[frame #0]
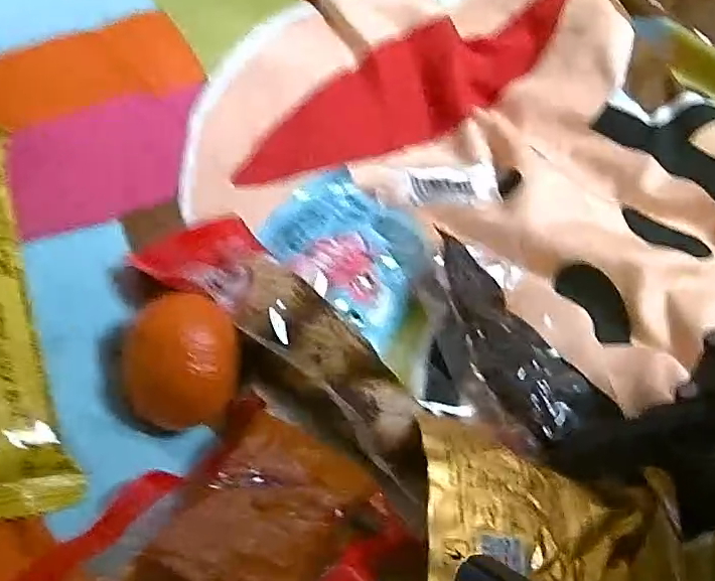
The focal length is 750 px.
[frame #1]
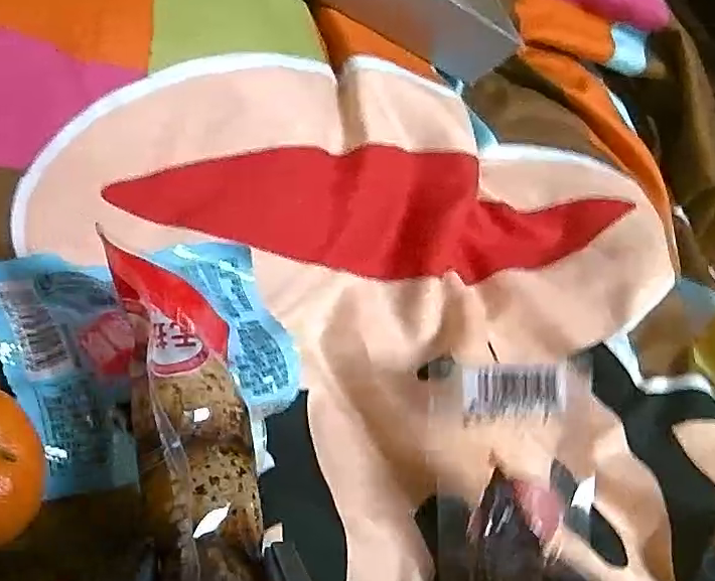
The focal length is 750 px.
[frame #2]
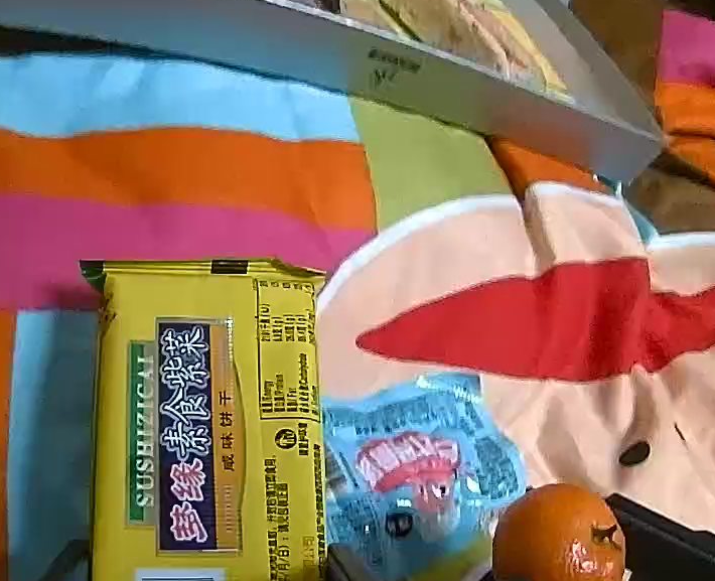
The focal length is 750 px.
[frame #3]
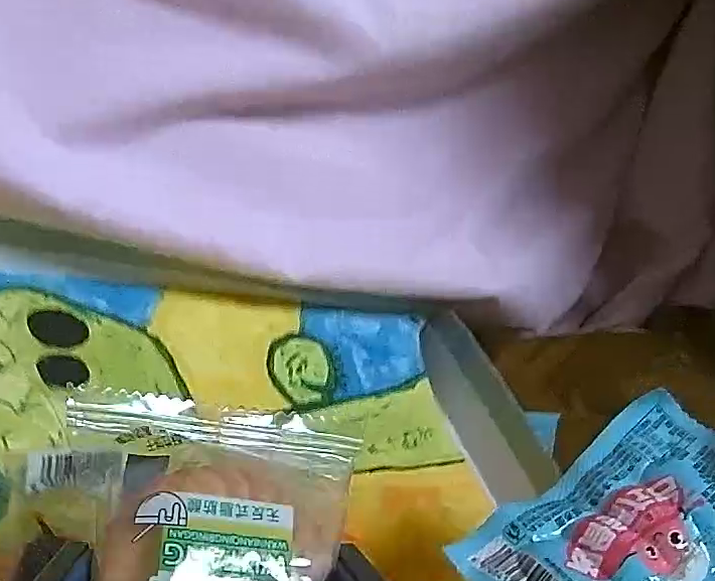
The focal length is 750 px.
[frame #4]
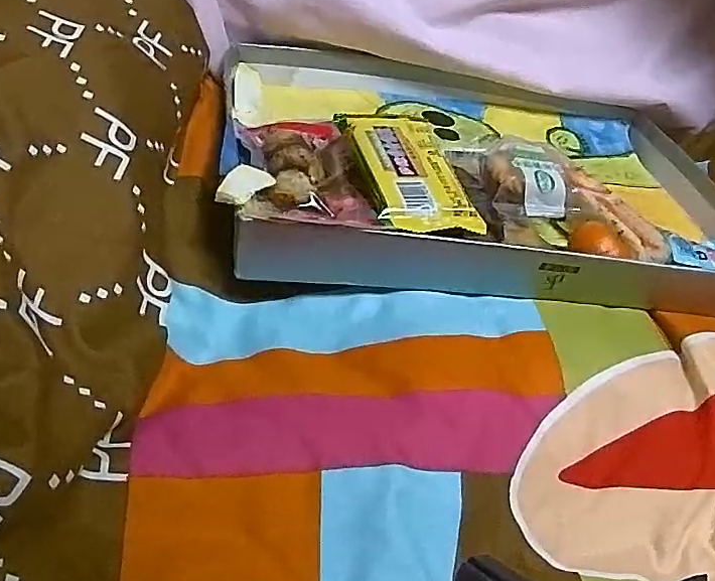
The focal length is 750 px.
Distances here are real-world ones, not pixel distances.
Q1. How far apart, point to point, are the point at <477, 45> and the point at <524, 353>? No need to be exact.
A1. That's roughly 29 cm.

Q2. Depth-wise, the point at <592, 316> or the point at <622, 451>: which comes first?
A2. It's the point at <622, 451>.

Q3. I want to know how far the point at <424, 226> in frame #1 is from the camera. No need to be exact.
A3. Roughly 29 cm.

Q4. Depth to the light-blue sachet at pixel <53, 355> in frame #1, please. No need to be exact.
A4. About 17 cm from the camera.

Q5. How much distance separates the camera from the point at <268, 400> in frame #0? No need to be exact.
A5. The camera is 20 cm from the point at <268, 400> in frame #0.

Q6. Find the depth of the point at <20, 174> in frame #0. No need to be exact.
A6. 20 cm from the camera.

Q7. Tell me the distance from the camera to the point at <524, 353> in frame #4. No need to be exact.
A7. Somewhere near 36 cm.

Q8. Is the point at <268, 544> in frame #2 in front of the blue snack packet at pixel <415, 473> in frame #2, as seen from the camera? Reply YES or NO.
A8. YES

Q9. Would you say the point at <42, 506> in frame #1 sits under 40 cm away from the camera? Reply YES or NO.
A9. YES

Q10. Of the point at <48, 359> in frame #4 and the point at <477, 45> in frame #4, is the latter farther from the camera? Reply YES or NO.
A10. YES

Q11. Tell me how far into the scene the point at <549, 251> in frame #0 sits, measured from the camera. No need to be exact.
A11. 31 cm or so.

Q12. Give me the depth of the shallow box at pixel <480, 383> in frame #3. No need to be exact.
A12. Depth: 35 cm.

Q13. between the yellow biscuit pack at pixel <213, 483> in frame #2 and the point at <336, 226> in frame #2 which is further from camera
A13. the point at <336, 226> in frame #2

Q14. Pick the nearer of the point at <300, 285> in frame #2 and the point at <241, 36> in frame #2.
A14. The point at <300, 285> in frame #2 is nearer.

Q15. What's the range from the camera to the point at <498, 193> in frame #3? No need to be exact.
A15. That's 39 cm.

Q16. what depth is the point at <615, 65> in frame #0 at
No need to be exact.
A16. The depth is 37 cm.

